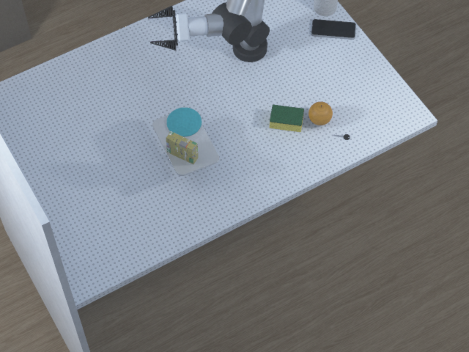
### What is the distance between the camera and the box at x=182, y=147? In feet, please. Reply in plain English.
The z-distance from the camera to the box at x=182, y=147 is 9.7 ft.

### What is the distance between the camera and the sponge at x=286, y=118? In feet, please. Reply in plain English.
The z-distance from the camera to the sponge at x=286, y=118 is 10.3 ft.

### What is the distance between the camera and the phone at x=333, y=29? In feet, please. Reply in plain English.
The z-distance from the camera to the phone at x=333, y=29 is 11.1 ft.

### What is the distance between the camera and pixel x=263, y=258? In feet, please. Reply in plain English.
The z-distance from the camera to pixel x=263, y=258 is 12.8 ft.

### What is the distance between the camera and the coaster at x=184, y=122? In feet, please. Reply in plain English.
The z-distance from the camera to the coaster at x=184, y=122 is 10.1 ft.

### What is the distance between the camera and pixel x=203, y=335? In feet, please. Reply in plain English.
The z-distance from the camera to pixel x=203, y=335 is 12.2 ft.

